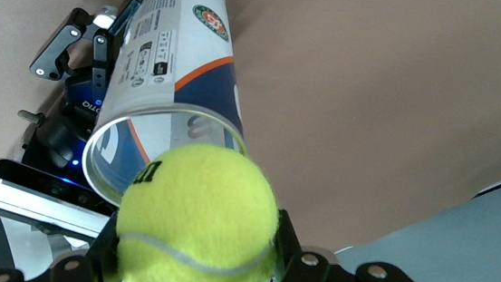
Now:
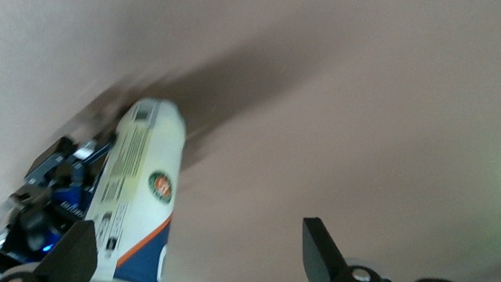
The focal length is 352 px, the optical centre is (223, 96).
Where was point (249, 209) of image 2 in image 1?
[308, 95]
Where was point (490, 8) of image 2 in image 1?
out of view
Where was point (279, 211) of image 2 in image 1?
[344, 92]
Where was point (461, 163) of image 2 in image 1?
out of view
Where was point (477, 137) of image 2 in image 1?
out of view
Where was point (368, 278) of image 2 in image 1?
on the gripper
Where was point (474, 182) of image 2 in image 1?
out of view
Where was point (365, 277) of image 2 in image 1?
on the gripper
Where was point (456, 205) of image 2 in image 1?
out of view
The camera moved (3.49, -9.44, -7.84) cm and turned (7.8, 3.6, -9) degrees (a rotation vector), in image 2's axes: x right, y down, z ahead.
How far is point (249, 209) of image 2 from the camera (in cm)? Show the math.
Same point in image 1: (308, 95)
Lens distortion: small
Corrected for the turn = (308, 95) rotated by (-7.8, -3.6, 9) degrees = (281, 154)
Shift in y = 154 - 209 = -55 px
Pixels from centre = 154 - 96 = 58 px
Depth = (focal length * move down - pixels from centre * move ahead) / shift = (352 * (-9.44) - 58 * (-7.84)) / (-55) = (-3322.88 - (-454.72)) / (-55) = -2868.16 / (-55) = 52.1 cm
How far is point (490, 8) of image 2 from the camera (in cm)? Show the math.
Same point in image 1: out of view, so can't triangulate
Depth by eye ~ 32.4 cm
